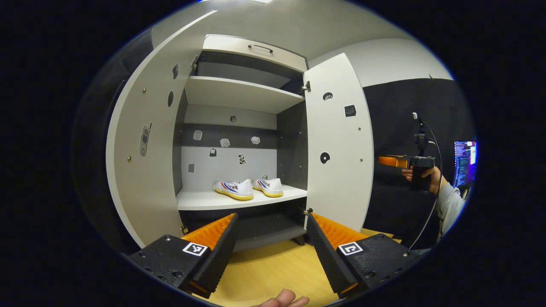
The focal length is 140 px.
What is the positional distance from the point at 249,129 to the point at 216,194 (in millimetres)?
393

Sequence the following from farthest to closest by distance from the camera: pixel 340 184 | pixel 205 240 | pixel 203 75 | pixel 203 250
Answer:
pixel 203 75 → pixel 340 184 → pixel 205 240 → pixel 203 250

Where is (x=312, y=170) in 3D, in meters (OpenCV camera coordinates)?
(0.149, 0.065, 0.491)

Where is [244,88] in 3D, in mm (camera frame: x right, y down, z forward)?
(-103, -283, 439)

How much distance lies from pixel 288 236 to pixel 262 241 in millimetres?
96

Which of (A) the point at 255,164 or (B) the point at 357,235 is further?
(A) the point at 255,164

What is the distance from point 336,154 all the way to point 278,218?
1.385ft

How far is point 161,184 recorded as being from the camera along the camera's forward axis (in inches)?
7.67

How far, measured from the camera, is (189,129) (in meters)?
0.54

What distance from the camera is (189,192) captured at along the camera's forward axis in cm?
44.0

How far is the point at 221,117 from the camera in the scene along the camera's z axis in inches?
24.01

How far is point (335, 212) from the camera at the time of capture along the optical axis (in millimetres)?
374

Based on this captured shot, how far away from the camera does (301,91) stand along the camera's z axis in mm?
533

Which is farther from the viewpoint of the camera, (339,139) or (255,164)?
(255,164)

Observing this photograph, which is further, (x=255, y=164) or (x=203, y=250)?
(x=255, y=164)

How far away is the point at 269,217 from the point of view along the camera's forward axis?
23.37 inches

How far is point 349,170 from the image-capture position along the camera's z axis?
13.83 inches

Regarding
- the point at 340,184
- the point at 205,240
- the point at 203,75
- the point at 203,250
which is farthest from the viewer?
the point at 203,75

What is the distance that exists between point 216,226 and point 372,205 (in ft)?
4.83

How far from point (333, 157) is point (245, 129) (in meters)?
0.45

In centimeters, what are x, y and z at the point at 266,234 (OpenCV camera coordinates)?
(-2.2, 33.9, 43.3)

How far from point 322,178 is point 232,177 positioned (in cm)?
41.9

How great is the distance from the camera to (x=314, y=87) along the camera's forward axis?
47.6cm
